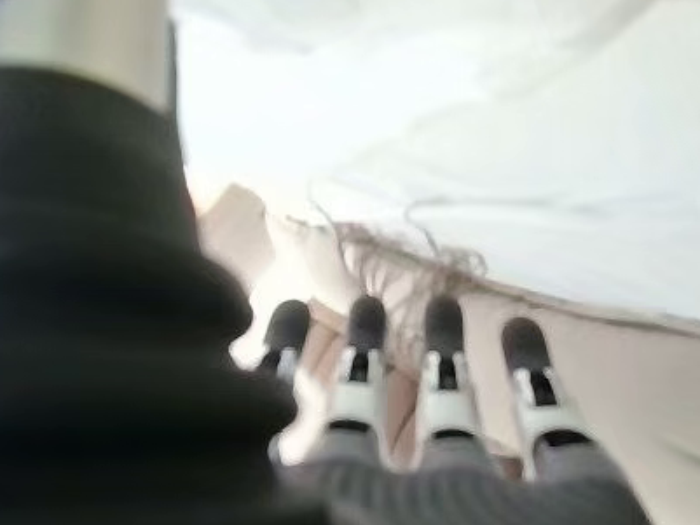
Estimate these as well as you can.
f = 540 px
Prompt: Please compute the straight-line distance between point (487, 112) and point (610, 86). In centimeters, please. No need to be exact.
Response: 13

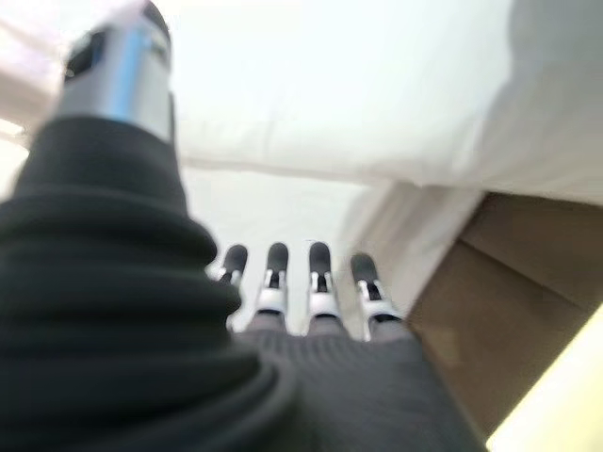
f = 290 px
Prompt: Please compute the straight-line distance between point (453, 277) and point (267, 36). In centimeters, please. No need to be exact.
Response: 51

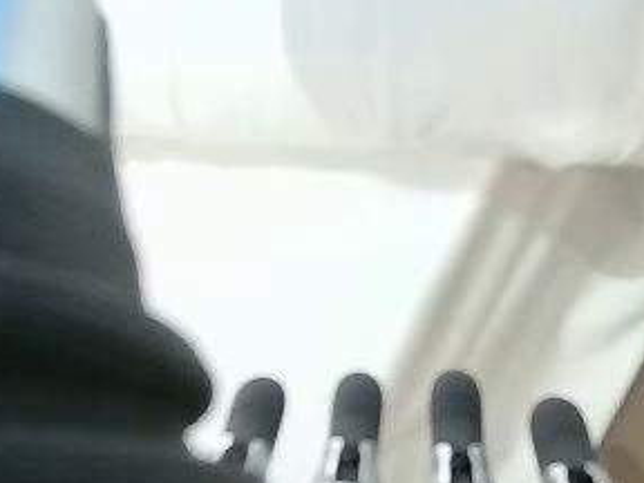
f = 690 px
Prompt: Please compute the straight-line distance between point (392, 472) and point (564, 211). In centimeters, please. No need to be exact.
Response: 18

